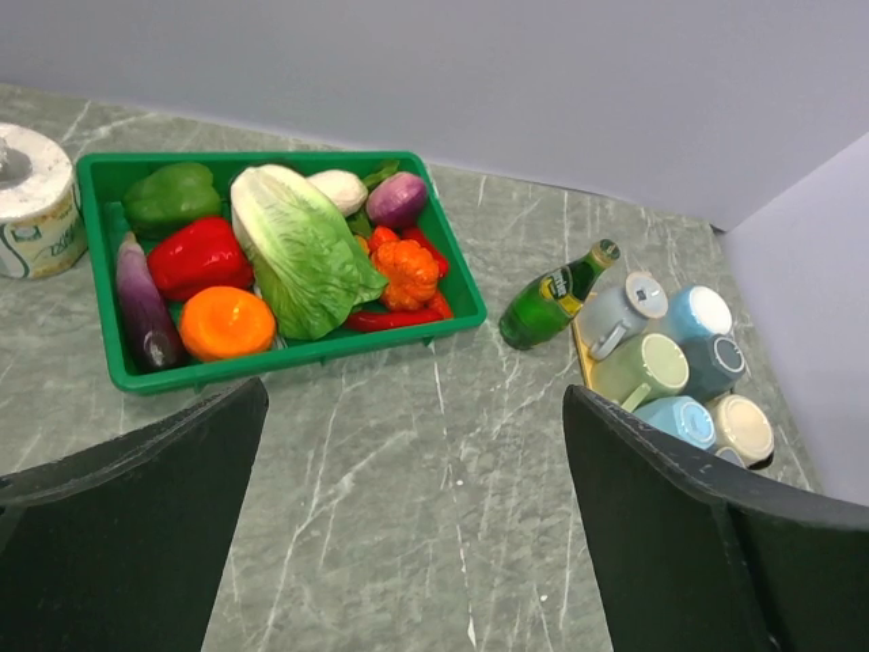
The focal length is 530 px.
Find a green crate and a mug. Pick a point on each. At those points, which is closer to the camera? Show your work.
Green crate: at (106, 175), depth ≈ 50.8 cm
Mug: at (617, 315), depth ≈ 66.9 cm
Comparison: 50.8 < 66.9
Answer: green crate
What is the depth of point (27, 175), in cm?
43.7
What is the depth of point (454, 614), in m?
0.499
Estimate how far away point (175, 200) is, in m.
0.507
